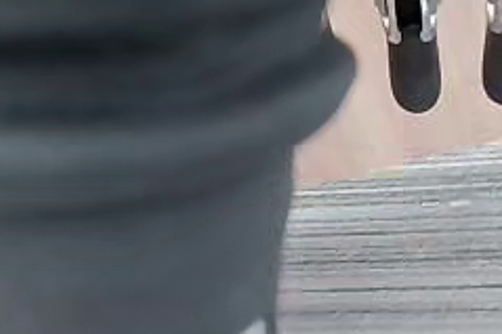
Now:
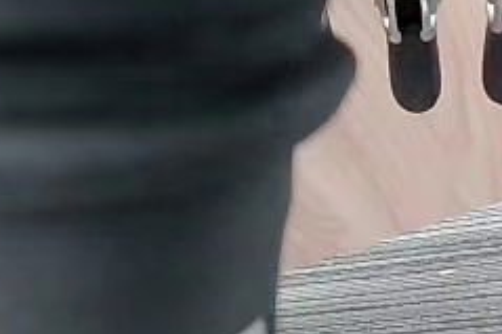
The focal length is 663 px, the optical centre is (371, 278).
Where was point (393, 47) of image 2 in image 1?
on the gripper
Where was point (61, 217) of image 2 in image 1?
on the gripper
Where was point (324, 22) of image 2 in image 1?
on the gripper
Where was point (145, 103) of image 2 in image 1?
on the gripper
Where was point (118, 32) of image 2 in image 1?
on the gripper
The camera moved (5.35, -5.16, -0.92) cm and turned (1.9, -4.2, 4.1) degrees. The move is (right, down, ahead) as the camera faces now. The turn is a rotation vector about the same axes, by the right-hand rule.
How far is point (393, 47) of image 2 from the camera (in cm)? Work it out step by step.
Match in image 1: it moves with the camera, so can't triangulate
Depth by eye: about 17.6 cm
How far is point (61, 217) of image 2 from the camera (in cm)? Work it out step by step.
Match in image 1: it moves with the camera, so can't triangulate
Depth by eye: about 5.2 cm
